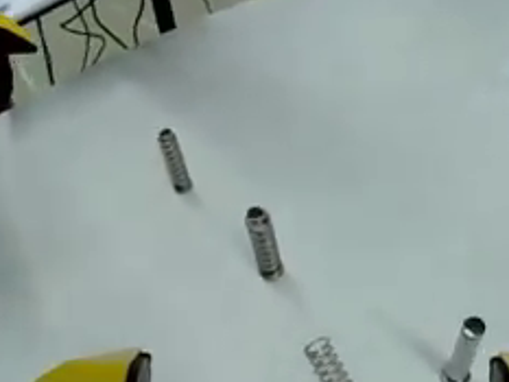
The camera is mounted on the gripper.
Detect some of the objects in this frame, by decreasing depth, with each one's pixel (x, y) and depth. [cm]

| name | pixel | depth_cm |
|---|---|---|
| metal pin | [178, 171] | 37.0 |
| metal pin | [258, 223] | 27.1 |

